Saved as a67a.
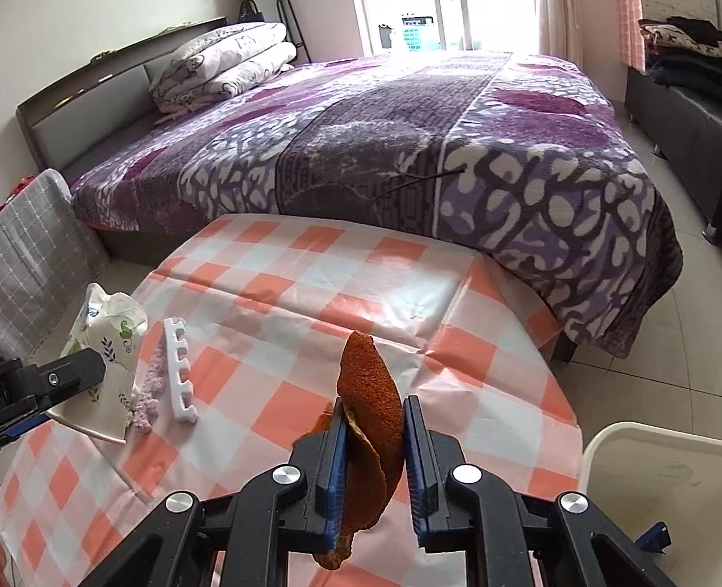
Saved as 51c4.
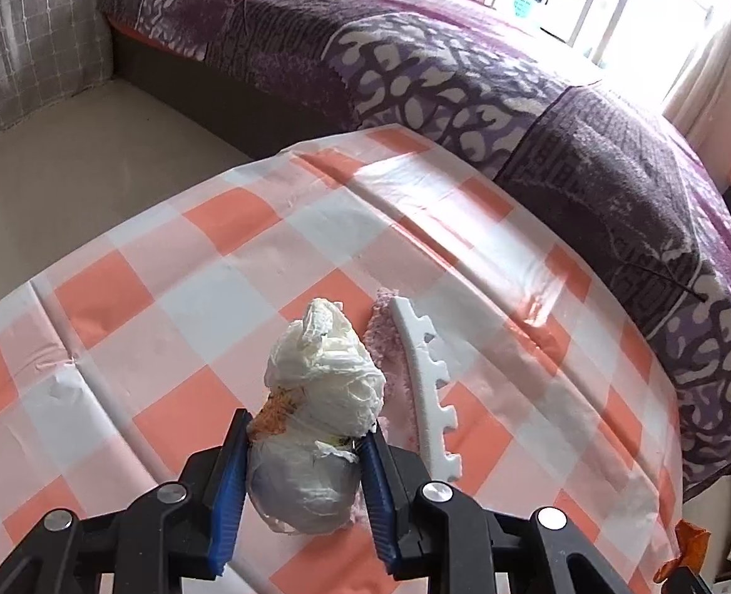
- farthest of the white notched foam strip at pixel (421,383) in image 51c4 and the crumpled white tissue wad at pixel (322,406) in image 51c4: the white notched foam strip
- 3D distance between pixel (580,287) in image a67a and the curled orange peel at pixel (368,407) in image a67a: 35.9 cm
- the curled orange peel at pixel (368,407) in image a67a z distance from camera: 10.1 cm
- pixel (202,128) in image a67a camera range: 92.2 cm
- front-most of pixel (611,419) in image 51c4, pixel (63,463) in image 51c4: pixel (63,463) in image 51c4
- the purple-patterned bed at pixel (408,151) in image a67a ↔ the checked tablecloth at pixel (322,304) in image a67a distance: 23.2 cm
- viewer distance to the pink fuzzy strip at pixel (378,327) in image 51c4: 23.7 cm
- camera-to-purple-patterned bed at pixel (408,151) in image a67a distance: 42.8 cm
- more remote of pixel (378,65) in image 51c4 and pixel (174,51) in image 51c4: pixel (174,51) in image 51c4
